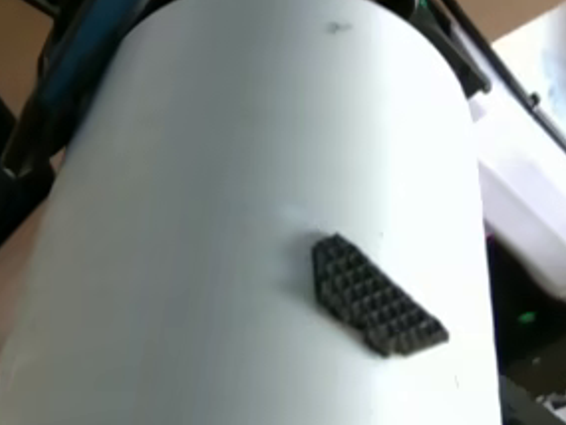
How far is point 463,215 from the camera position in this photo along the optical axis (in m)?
0.091

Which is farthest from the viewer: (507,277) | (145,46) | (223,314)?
(507,277)

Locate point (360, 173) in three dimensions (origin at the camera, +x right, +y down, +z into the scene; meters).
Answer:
(0.009, -0.005, 0.080)

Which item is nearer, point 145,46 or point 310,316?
point 310,316

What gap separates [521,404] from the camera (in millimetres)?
85

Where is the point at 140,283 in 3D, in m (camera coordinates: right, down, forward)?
(-0.016, 0.008, 0.071)

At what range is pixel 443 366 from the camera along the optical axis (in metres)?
0.074

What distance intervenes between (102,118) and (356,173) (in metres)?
0.038

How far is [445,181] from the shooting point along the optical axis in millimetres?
91

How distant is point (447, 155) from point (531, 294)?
33.0cm

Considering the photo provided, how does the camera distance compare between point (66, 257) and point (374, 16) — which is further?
point (374, 16)

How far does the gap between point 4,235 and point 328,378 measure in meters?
0.597

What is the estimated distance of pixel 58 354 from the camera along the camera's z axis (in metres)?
0.070

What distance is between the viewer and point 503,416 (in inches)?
3.25

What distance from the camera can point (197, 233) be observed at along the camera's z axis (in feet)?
0.239

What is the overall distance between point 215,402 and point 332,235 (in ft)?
0.075

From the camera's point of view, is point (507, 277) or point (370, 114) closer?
point (370, 114)

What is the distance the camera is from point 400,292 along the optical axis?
7.2cm

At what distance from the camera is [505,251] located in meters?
0.361

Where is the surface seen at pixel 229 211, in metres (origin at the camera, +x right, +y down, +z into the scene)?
(-0.006, 0.000, 0.074)

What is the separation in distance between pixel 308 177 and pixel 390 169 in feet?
0.039

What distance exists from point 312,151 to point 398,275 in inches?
0.71

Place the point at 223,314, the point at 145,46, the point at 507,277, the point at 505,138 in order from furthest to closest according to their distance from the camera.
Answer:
the point at 507,277 > the point at 505,138 > the point at 145,46 > the point at 223,314
